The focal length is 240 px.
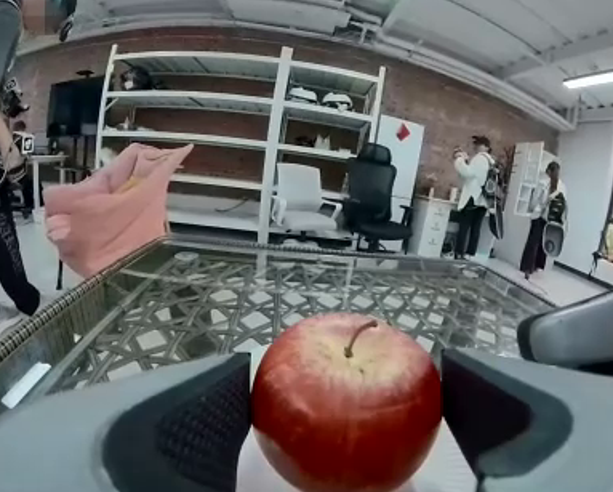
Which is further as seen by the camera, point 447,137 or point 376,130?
point 447,137

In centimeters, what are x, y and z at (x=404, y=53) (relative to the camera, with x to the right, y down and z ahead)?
(116.3, -250.5, 241.9)

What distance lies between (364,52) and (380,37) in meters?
0.404

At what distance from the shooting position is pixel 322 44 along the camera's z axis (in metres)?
2.571

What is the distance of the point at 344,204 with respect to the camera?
2.072 metres

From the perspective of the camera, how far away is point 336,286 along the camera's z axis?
0.321 m

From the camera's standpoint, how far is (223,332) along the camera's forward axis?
22.2cm

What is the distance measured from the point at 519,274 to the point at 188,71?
206.09 inches

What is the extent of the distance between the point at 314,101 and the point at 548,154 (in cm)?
392.3

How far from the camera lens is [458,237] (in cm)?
296.8

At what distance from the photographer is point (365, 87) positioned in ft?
7.841

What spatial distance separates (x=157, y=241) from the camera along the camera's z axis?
365 millimetres

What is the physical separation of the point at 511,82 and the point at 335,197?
12.004 ft

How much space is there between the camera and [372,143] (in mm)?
2178

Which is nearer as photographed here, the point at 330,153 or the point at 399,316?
the point at 399,316

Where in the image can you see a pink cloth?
(103, 210)

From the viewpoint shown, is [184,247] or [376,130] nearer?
[184,247]

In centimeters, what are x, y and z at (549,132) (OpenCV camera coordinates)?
(449.2, -218.3, 285.5)
